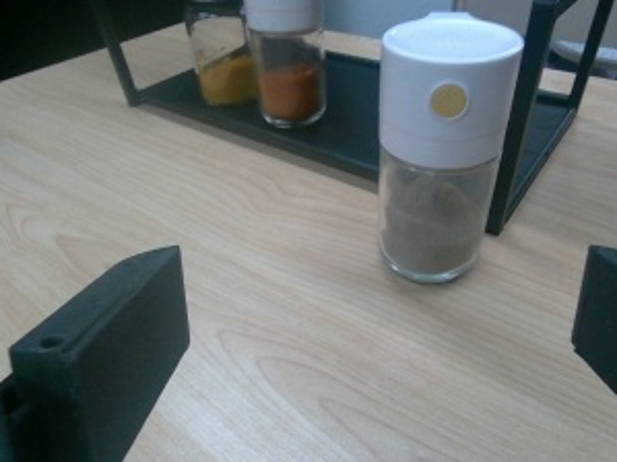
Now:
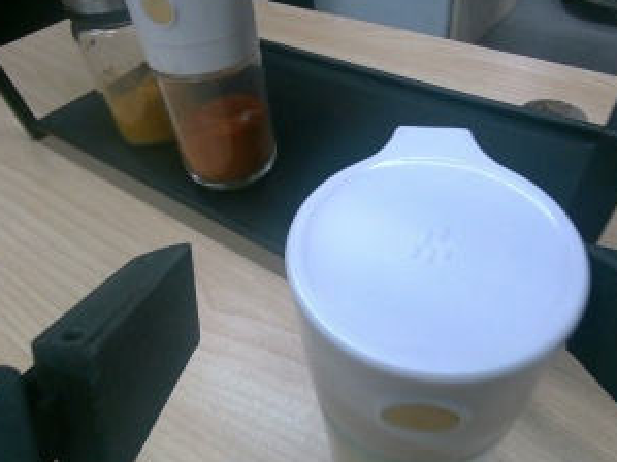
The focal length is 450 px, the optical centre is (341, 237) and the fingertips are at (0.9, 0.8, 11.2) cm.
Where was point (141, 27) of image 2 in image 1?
out of view
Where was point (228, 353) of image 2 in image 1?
[300, 216]
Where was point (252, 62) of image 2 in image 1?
[320, 30]
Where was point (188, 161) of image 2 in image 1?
[264, 105]
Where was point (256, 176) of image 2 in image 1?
[312, 119]
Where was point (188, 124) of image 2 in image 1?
[270, 73]
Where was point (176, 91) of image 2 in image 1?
[266, 48]
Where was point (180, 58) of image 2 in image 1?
[276, 19]
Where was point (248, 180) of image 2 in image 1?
[306, 121]
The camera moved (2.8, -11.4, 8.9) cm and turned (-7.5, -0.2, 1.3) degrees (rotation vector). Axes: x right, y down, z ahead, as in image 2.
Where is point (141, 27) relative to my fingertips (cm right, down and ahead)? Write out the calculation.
Match in image 1: out of view, so can't triangulate
Depth ≈ 21.0 cm
Right of the camera = (x - centre x) × depth / focal length = (141 - 341) × 21.0 / 450 = -9.3 cm
Down from the camera = (y - centre y) × depth / focal length = (27 - 237) × 21.0 / 450 = -9.8 cm
Offset = (right, down, depth) - fingertips = (-9.3, -9.8, 21.0) - (0.9, 0.8, 11.2) = (-10.2, -10.6, 9.8) cm
Is that point where the fingertips would close? no
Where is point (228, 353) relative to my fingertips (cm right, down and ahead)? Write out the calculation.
Match in image 1: (300, 216)
Lens distortion: small
With the camera's turn undone = (300, 216) rotated by (7.5, 0.2, -1.3) degrees = (300, 157)
Disparity in y = 157 - 353 = -196 px
Pixels from centre = 157 - 237 = -80 px
Depth = (focal length × move down - pixels from centre × move ahead) / disparity = (450 × (-11.4) - (-80) × 8.9) / (-196) = (-5130 - (-712)) / (-196) = -4418 / (-196) = 22.5 cm
Right of the camera = (x - centre x) × depth / focal length = (228 - 341) × 22.5 / 450 = -5.7 cm
Down from the camera = (y - centre y) × depth / focal length = (353 - 237) × 22.5 / 450 = 5.8 cm
Offset = (right, down, depth) - fingertips = (-5.7, 5.8, 22.5) - (0.9, 0.8, 11.2) = (-6.6, 5.0, 11.3) cm
Is that point where the fingertips would close? no
